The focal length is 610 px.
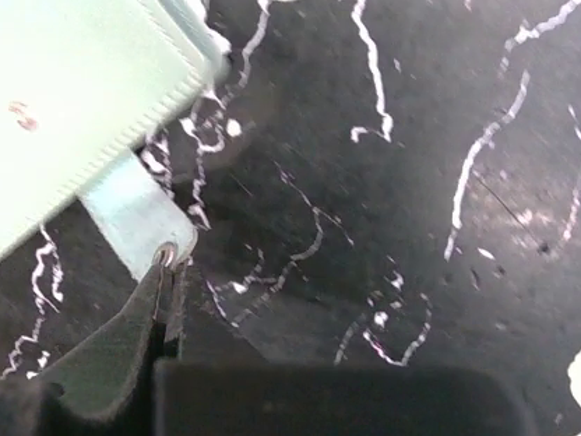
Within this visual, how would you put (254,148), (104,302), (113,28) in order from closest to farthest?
1. (113,28)
2. (254,148)
3. (104,302)

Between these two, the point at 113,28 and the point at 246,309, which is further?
the point at 246,309

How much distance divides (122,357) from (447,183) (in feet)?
0.378

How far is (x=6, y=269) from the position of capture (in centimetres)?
20.6

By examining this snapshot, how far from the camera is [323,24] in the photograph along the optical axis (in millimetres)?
163

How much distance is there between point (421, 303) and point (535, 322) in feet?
0.104

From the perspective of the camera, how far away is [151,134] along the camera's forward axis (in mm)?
181

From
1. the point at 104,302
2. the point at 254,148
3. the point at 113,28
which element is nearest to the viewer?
the point at 113,28

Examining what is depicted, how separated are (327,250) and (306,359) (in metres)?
0.040

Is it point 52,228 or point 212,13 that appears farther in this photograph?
point 52,228

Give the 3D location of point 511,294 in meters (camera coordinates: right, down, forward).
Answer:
(0.062, 0.022, 0.183)

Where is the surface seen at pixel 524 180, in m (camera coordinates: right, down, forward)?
(0.061, -0.010, 0.171)

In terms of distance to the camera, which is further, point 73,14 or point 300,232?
point 300,232

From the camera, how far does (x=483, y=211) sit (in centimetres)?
17.6

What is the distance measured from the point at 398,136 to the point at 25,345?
153mm

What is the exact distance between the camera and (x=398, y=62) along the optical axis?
0.164 metres

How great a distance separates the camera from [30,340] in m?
0.216

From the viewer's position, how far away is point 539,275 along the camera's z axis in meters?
0.180

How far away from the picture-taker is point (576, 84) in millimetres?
161

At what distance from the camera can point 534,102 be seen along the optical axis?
0.537ft

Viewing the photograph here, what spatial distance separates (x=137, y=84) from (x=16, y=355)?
0.129 metres

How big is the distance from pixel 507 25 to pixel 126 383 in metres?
0.131

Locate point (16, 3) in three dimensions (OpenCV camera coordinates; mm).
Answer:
(-73, -58, 152)
